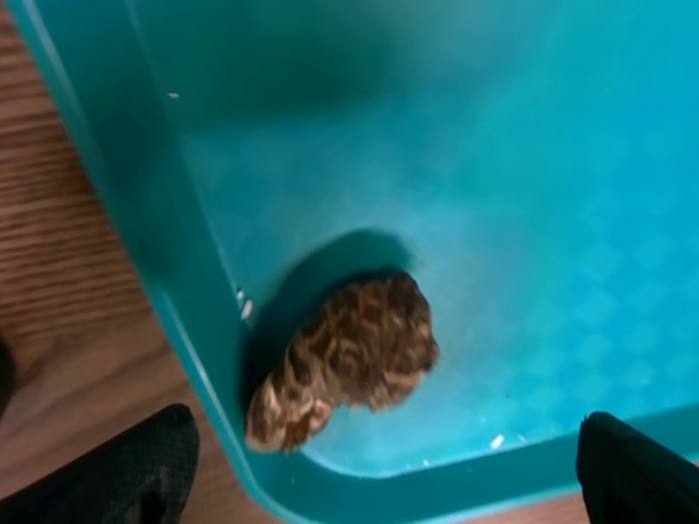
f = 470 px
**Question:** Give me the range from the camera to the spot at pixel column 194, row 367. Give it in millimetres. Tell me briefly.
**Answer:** Around 131 mm.

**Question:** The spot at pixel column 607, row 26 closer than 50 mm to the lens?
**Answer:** no

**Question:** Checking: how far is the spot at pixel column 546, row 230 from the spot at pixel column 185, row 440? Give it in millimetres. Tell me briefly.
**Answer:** Roughly 110 mm in a straight line.

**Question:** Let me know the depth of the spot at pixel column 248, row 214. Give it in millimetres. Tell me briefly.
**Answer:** Close to 130 mm.

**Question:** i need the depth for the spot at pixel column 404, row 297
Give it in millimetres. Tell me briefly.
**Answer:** 121 mm from the camera.

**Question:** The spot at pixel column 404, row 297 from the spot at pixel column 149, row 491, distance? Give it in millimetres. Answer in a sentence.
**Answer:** My estimate is 68 mm.

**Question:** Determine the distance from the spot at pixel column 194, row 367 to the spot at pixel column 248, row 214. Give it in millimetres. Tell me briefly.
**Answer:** approx 44 mm

